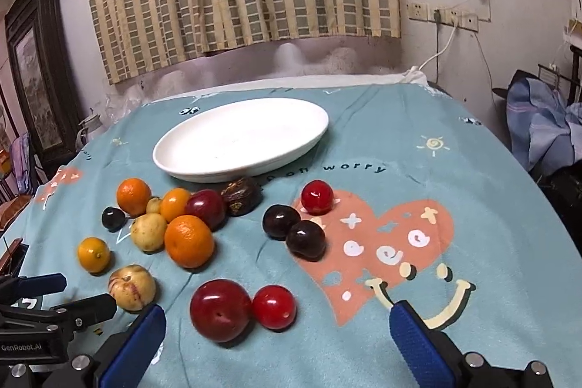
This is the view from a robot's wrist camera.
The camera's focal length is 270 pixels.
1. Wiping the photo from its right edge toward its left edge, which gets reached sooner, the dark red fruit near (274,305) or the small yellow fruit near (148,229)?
the dark red fruit
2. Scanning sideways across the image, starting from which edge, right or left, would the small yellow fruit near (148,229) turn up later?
right
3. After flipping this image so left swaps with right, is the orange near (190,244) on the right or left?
right
